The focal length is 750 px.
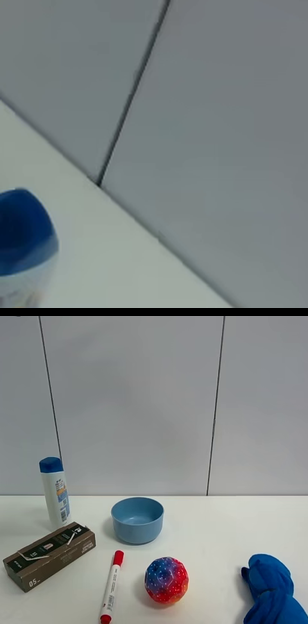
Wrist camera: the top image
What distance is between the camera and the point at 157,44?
1.762 feet

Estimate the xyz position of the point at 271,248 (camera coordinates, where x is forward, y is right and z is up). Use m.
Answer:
(0.578, 0.088, -0.072)

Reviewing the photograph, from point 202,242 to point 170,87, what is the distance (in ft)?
0.477

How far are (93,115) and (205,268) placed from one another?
0.160 metres

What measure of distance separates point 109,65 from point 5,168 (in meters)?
0.144

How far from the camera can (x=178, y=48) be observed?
528mm

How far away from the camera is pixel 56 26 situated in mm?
595

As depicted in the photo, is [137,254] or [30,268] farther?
[137,254]

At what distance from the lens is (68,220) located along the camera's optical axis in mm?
639

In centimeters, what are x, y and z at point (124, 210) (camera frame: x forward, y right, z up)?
(66.6, -2.6, -5.0)

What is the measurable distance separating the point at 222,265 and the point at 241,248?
0.032 m

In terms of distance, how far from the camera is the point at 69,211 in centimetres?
64.6

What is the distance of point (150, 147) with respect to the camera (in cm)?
60.0

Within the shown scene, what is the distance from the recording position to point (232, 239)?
1.968 feet

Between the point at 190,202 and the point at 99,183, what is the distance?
102mm

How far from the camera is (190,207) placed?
61.0 centimetres

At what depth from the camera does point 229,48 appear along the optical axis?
1.647 ft

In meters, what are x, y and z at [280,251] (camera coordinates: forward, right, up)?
(0.574, 0.094, -0.074)

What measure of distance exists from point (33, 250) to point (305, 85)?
0.197 m
